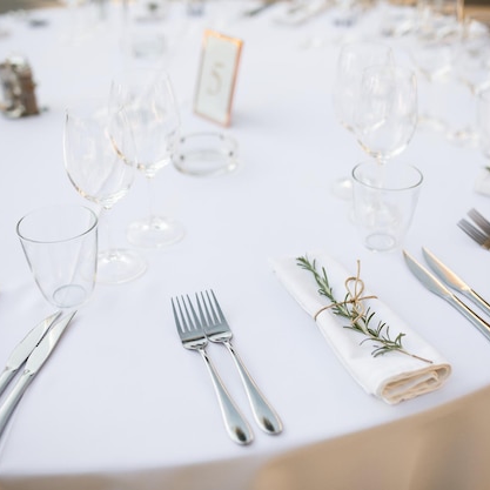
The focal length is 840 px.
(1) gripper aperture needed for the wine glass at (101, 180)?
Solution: Roughly 2.8 inches
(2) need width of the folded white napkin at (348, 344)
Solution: Roughly 2.7 inches
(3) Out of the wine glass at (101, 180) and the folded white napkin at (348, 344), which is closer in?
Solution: The folded white napkin
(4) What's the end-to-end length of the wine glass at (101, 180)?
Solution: Roughly 8.3 inches
